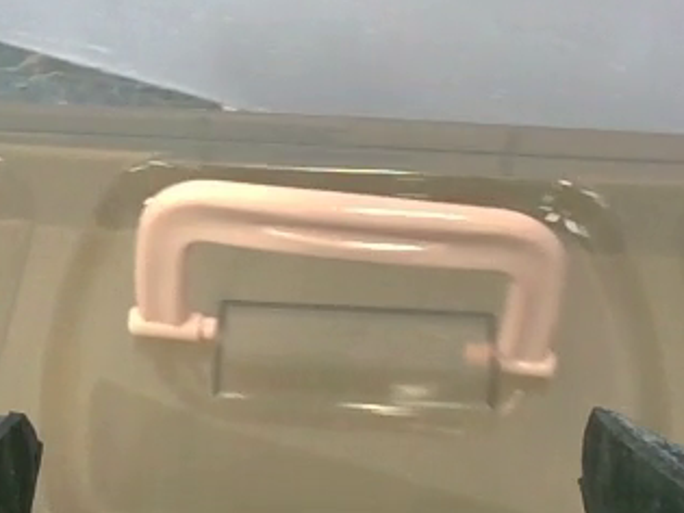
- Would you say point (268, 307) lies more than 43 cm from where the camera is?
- No.
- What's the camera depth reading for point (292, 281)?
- 26.9 cm.
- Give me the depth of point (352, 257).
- 24.2 cm.
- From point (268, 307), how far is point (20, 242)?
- 8.2 cm.
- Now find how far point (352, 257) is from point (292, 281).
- 3.3 cm.
